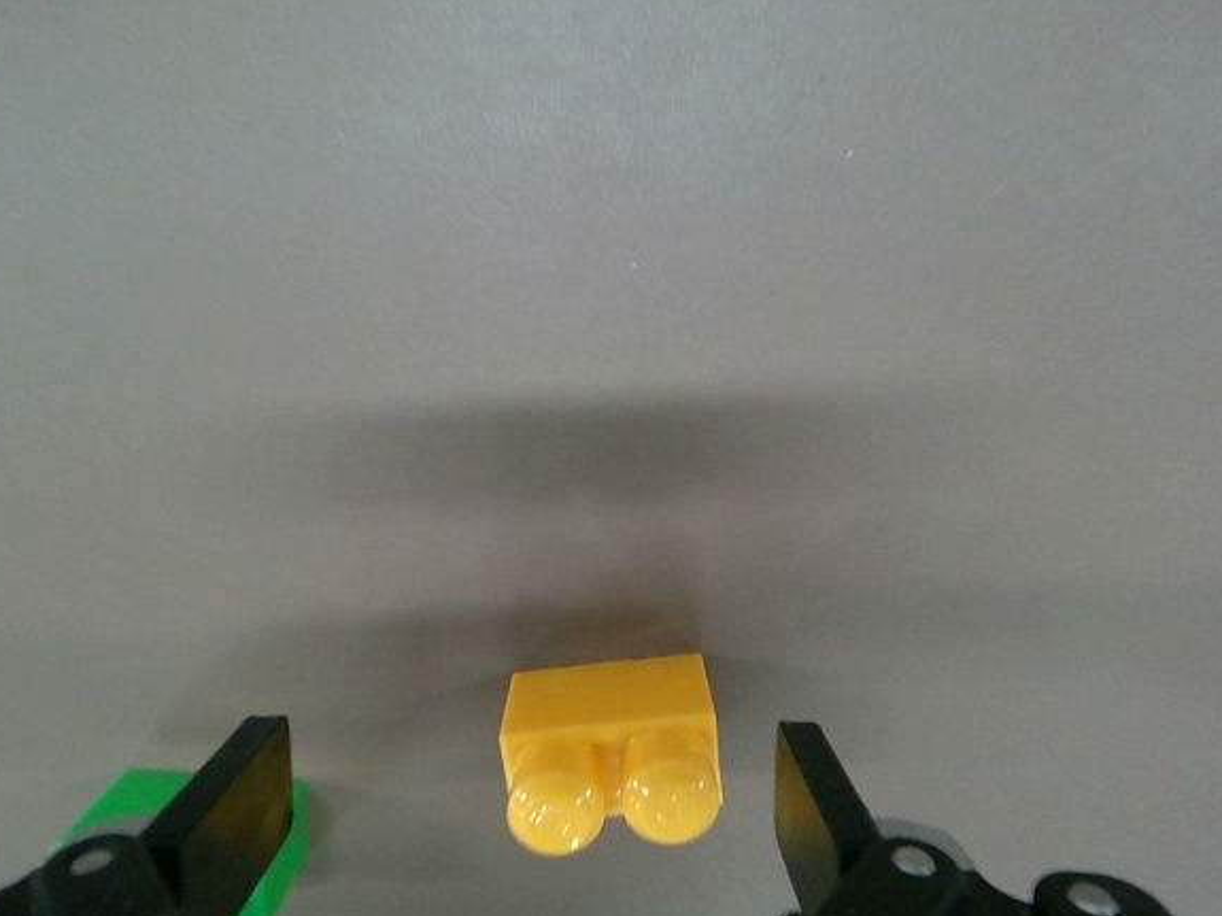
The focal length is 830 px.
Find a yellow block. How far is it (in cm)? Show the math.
Position in the image: (604, 738)
Edges: (504, 765), (717, 745)
Size in the image = √((717 − 504)² + (765 − 745)²) = 214 px
Actual size ≈ 6.1 cm
Depth = focal length × actual size ÷ size in the image = 830 × 6.1 ÷ 214 = 23.7 cm
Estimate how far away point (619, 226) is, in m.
0.237
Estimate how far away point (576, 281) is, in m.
0.241
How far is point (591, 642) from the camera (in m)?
0.267
